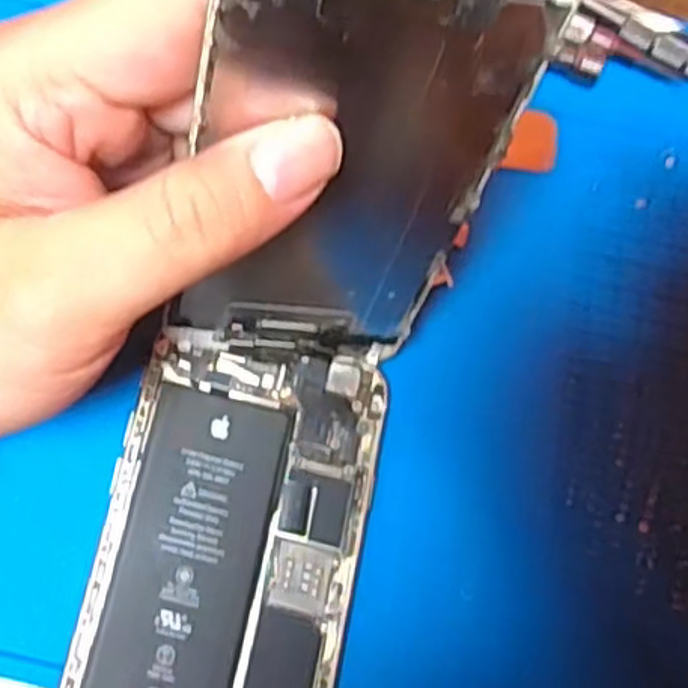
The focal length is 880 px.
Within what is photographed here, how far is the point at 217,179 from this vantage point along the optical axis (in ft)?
0.530

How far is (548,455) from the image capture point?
0.874ft

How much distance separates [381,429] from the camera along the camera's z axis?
25.4 cm

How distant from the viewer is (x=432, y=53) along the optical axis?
16.0 cm

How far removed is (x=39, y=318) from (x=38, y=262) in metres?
0.010

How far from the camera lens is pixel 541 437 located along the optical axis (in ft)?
0.876

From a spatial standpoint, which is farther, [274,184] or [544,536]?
[544,536]

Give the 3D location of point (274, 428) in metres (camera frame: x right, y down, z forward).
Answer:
(-0.020, 0.022, 0.248)

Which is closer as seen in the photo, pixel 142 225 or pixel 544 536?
pixel 142 225

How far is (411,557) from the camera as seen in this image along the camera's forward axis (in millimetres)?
256

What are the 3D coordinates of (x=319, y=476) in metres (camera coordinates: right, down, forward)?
(-0.008, 0.034, 0.248)

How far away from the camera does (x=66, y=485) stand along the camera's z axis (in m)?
0.240

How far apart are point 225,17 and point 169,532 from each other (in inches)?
5.55

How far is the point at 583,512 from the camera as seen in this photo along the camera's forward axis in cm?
26.5

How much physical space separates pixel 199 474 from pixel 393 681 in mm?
72

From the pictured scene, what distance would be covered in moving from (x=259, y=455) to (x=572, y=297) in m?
0.103

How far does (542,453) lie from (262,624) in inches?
3.57

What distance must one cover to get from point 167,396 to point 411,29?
0.128 m

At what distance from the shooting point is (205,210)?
0.160 meters

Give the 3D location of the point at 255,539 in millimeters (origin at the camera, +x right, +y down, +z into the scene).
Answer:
(-25, 50, 242)

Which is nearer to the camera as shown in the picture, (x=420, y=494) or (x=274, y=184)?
(x=274, y=184)
